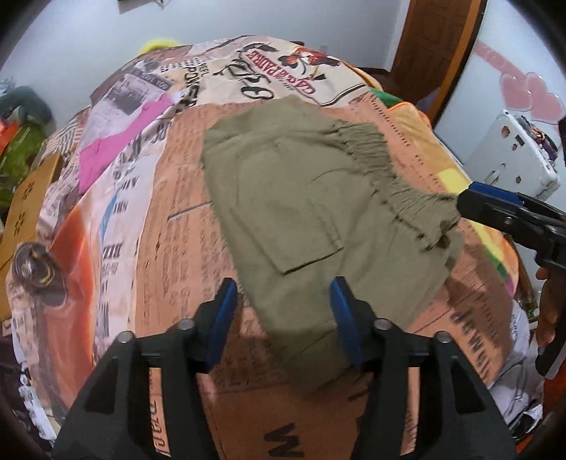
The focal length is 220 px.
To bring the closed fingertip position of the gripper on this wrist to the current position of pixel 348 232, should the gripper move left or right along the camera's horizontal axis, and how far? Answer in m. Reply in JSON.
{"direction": "right", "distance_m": 0.043}

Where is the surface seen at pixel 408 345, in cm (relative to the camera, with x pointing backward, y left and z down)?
(-6.4, -4.7, 4.4)

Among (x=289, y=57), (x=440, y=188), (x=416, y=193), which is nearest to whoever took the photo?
(x=416, y=193)

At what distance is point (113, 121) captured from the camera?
14.79 inches

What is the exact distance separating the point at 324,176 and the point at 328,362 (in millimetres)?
130

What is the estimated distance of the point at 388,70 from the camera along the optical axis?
1.68m

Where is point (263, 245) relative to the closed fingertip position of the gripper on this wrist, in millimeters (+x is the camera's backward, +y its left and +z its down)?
(-3, 13, -25)

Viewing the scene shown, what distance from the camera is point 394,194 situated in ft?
0.54

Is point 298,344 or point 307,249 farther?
point 307,249

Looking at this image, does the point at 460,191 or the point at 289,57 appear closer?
the point at 460,191

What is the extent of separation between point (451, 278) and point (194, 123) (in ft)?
1.29

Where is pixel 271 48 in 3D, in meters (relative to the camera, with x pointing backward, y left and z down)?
(-0.443, 0.035, -0.491)

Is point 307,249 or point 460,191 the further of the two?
point 460,191

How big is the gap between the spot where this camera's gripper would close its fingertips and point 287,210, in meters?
0.05

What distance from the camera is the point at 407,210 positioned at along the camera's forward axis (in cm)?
15.0

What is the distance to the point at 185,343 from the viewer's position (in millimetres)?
63

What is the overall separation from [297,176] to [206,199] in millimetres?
94

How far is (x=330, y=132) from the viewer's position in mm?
202

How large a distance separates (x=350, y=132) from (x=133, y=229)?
0.24m

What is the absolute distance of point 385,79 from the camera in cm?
168.4

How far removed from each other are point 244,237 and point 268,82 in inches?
14.39

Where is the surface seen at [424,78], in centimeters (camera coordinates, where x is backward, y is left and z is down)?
(-133.7, -130.2, -138.6)

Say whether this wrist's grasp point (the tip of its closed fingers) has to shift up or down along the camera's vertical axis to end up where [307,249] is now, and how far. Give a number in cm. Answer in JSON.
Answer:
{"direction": "up", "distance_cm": 2.2}

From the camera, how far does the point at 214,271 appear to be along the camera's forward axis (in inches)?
5.93

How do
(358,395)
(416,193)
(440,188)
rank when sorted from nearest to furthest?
(358,395), (416,193), (440,188)

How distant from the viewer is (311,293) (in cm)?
11.8

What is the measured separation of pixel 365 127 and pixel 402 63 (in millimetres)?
2245
